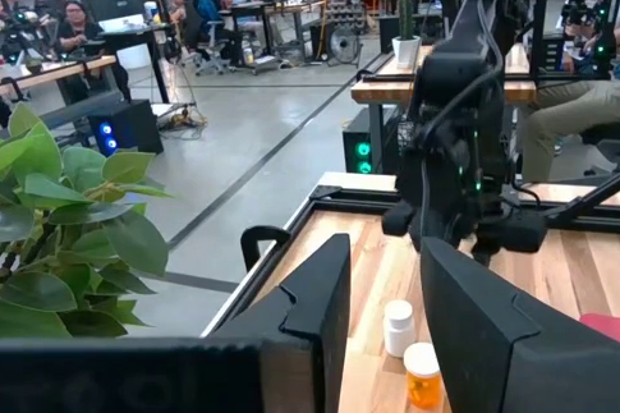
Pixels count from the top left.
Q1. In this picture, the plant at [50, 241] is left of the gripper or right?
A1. From what I can see, left.

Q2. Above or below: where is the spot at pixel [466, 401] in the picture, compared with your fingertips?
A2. The spot at pixel [466, 401] appears below the fingertips in the picture.

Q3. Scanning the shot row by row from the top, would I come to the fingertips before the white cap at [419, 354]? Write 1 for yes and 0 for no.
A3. 1.

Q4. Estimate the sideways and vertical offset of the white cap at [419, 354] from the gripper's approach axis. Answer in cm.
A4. Move the gripper 6.7 cm to the right and 29.4 cm down.

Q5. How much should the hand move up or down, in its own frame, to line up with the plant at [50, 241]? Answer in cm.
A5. The up/down move of the end effector in its own frame that lines it up with the plant at [50, 241] is 3.9 cm down.

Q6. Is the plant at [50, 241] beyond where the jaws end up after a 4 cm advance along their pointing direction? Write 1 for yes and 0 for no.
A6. 1

